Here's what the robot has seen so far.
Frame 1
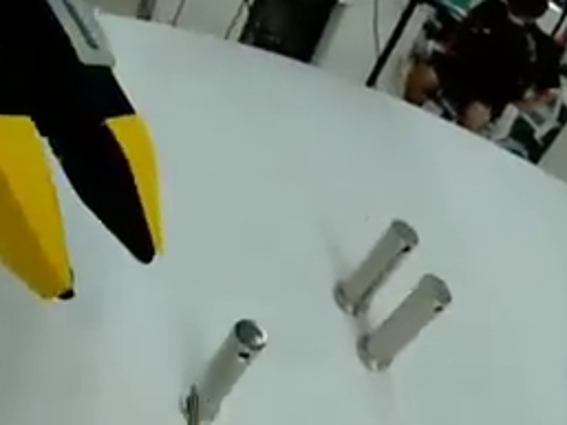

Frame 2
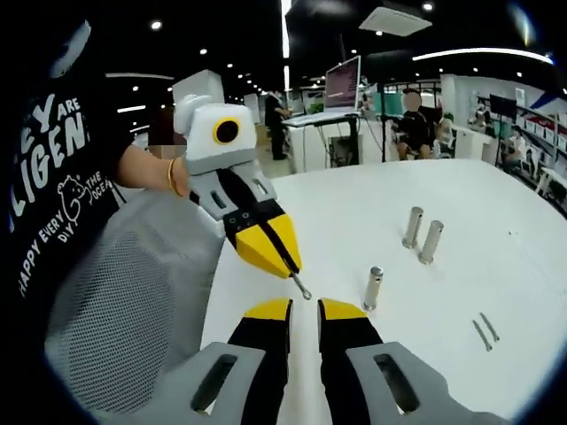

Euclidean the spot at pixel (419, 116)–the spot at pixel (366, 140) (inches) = 33.0
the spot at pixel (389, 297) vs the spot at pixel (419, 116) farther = spot at pixel (419, 116)
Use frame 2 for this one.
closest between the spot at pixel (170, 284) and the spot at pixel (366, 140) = spot at pixel (170, 284)
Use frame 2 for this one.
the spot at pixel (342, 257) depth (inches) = 10.4
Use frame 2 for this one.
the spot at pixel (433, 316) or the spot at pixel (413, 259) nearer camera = spot at pixel (433, 316)
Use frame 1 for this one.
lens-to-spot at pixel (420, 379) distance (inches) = 10.8
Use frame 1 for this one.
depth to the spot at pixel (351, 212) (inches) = 14.8
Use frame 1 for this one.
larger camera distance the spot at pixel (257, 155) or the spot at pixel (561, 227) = spot at pixel (561, 227)
